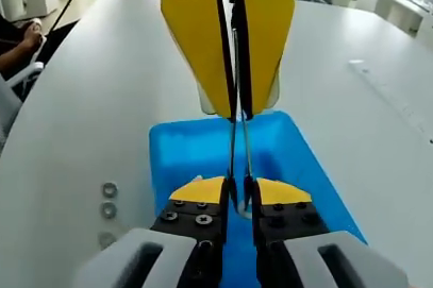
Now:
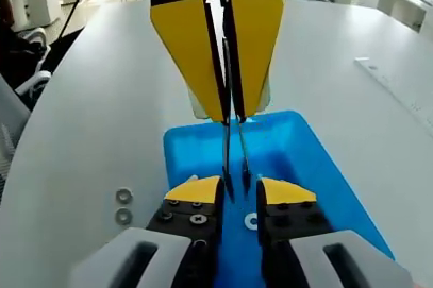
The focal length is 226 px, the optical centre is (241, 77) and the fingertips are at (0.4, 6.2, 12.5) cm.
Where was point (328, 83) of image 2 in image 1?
[321, 84]
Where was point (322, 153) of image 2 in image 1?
[309, 155]
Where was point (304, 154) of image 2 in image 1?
[292, 156]
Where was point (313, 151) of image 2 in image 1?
[300, 153]
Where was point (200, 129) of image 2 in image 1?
[188, 125]
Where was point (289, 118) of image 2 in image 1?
[279, 119]
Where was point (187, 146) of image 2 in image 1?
[173, 142]
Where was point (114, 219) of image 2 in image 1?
[99, 212]
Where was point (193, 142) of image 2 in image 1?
[179, 139]
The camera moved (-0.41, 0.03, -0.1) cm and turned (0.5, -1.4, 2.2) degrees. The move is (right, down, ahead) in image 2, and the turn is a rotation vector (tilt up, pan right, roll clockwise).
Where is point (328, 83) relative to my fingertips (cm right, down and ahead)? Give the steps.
Match in image 1: (321, 84)
Lens distortion: small
With the camera's turn undone = (321, 84) rotated by (-0.5, 1.4, -2.2) degrees = (328, 83)
Parallax in x = 328 - 328 = 0 px, too small to triangulate
Depth by eye ≈ 34.1 cm
Right of the camera ≈ 13.8 cm
Down from the camera ≈ 1.0 cm
From the fingertips = (right, down, depth) - fingertips = (13.8, 1.0, 34.1) - (0.4, 6.2, 12.5) = (13.4, -5.2, 21.6) cm
If I closed now, would that point be between the fingertips? no
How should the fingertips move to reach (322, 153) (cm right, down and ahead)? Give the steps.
Match in image 1: (309, 155)
Lens distortion: too large to triangulate
Depth by eye ≈ 16.3 cm
Right of the camera ≈ 6.4 cm
Down from the camera ≈ 6.0 cm
From the fingertips = (right, down, depth) - fingertips = (6.4, 6.0, 16.3) - (0.4, 6.2, 12.5) = (6.0, -0.2, 3.8) cm
If I closed now, would that point be between the fingertips? no
